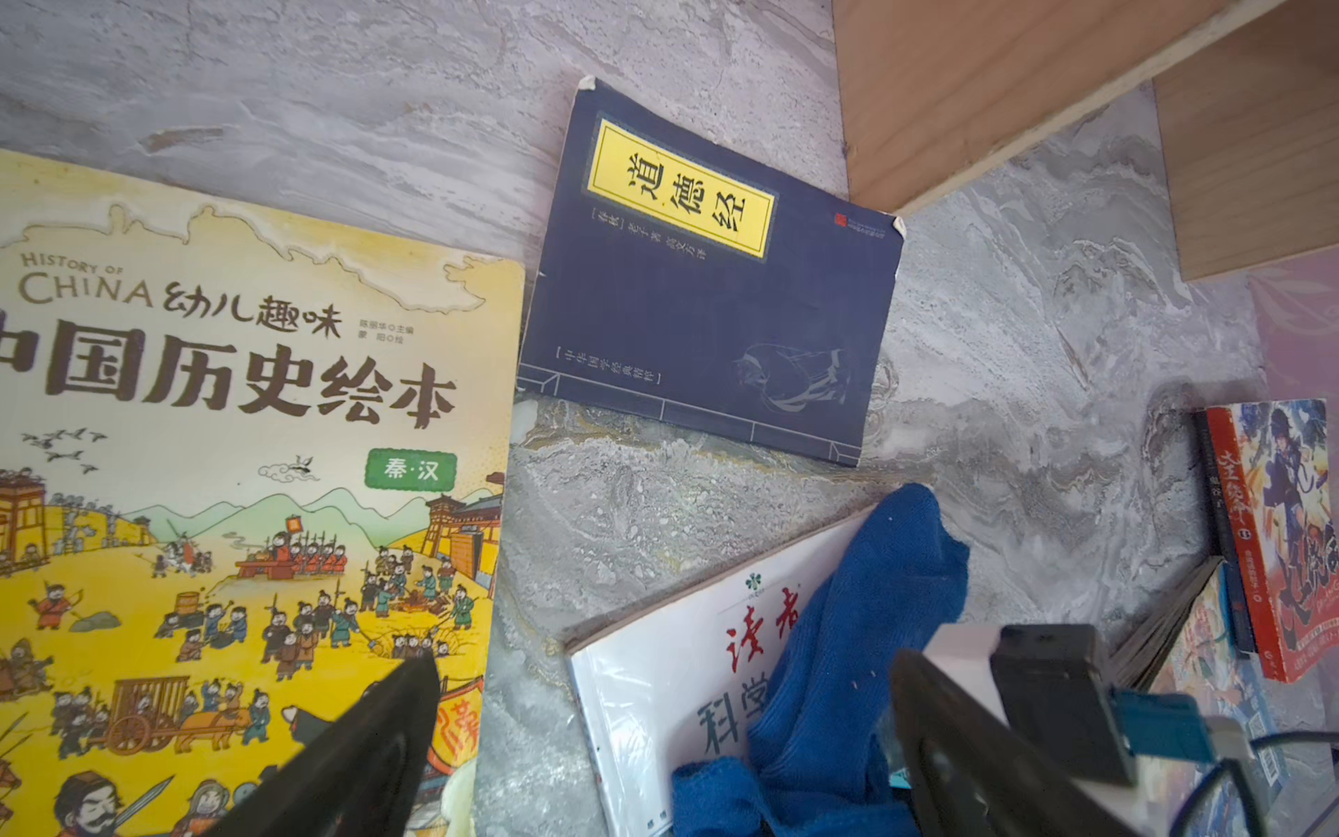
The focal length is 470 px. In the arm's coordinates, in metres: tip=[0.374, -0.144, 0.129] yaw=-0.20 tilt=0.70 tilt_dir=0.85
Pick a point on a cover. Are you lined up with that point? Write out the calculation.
Cover: pixel (671, 675)
Going straight down, the gripper lands at: (561, 570)
Gap right in the image ≈ 0.051 m
Gap up in the image ≈ -0.048 m
Image right, in the arm's axes = (cos(yaw), sin(yaw)) = (cos(-0.20), sin(-0.20)) = (0.980, -0.199)
Image up, in the arm's axes = (-sin(yaw), cos(yaw)) = (0.199, 0.980)
Move = gap right × image right + gap up × image up = 0.051 × (0.980, -0.199) + (-0.048) × (0.199, 0.980) = (0.040, -0.057) m
Target = tip + move = (0.374, -0.144) + (0.040, -0.057) = (0.414, -0.201) m
Distance to move = √(0.040² + (-0.057)²) = 0.070 m
Lined up (within 0.02 m)? 0.070 ≥ 0.02, so no
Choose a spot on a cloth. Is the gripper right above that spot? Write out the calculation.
Cloth: pixel (816, 789)
Going straight down, the gripper lands at: (561, 570)
Gap right in the image ≈ 0.106 m
Gap up in the image ≈ -0.090 m
Image right, in the arm's axes = (cos(yaw), sin(yaw)) = (cos(-0.20), sin(-0.20)) = (0.980, -0.199)
Image up, in the arm's axes = (-sin(yaw), cos(yaw)) = (0.199, 0.980)
Move = gap right × image right + gap up × image up = 0.106 × (0.980, -0.199) + (-0.090) × (0.199, 0.980) = (0.086, -0.109) m
Target = tip + move = (0.374, -0.144) + (0.086, -0.109) = (0.460, -0.253) m
Distance to move = √(0.086² + (-0.109)²) = 0.139 m
Lined up (within 0.02 m)? 0.139 ≥ 0.02, so no
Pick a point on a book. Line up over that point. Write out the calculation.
Book: pixel (713, 283)
Going straight down, the gripper lands at: (561, 570)
Gap right in the image ≈ 0.069 m
Gap up in the image ≈ 0.124 m
Image right, in the arm's axes = (cos(yaw), sin(yaw)) = (cos(-0.20), sin(-0.20)) = (0.980, -0.199)
Image up, in the arm's axes = (-sin(yaw), cos(yaw)) = (0.199, 0.980)
Move = gap right × image right + gap up × image up = 0.069 × (0.980, -0.199) + 0.124 × (0.199, 0.980) = (0.092, 0.108) m
Target = tip + move = (0.374, -0.144) + (0.092, 0.108) = (0.466, -0.036) m
Distance to move = √(0.092² + 0.108²) = 0.142 m
Lined up already (within 0.02 m)? 0.142 ≥ 0.02, so no
